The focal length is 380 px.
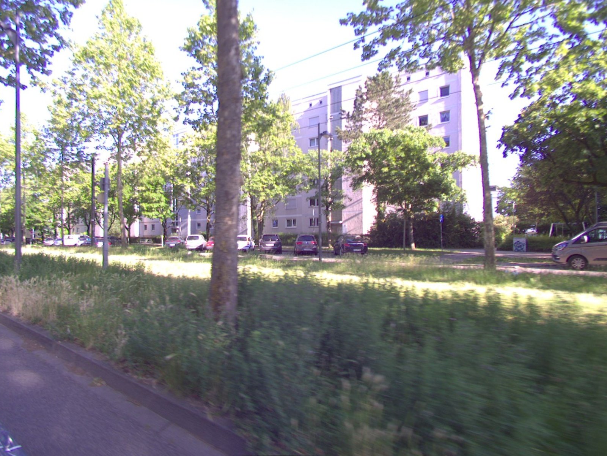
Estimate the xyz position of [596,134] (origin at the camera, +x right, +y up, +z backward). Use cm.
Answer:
(1286, 398, -1738)

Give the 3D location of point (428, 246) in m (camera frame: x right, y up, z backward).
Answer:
(11.21, -1.64, -34.61)

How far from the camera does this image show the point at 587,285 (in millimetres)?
9529

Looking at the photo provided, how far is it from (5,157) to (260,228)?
32175mm

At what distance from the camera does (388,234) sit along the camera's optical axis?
36219 millimetres

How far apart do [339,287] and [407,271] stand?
4752 millimetres

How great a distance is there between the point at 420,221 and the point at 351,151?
16543 millimetres

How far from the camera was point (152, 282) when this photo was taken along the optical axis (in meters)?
8.23

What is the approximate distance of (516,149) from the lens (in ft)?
70.3

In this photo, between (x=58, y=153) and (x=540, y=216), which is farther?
(x=58, y=153)

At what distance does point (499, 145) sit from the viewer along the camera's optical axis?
68.9ft

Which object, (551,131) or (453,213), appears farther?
(453,213)

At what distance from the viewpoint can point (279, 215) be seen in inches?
2229

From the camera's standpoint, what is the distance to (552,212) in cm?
3007

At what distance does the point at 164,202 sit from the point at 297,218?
19148 mm

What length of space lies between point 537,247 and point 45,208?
2926 inches

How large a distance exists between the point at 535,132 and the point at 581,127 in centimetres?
193

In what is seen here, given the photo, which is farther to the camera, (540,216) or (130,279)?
(540,216)

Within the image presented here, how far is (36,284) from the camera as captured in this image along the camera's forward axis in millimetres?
7241

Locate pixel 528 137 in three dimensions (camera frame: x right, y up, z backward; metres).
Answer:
(11.15, 4.34, -19.42)

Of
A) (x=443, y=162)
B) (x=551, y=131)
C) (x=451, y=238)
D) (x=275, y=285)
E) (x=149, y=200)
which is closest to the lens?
(x=275, y=285)

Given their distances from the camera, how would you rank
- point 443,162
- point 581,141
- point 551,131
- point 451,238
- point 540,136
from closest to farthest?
1. point 581,141
2. point 540,136
3. point 551,131
4. point 443,162
5. point 451,238

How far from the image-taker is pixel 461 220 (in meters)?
33.7
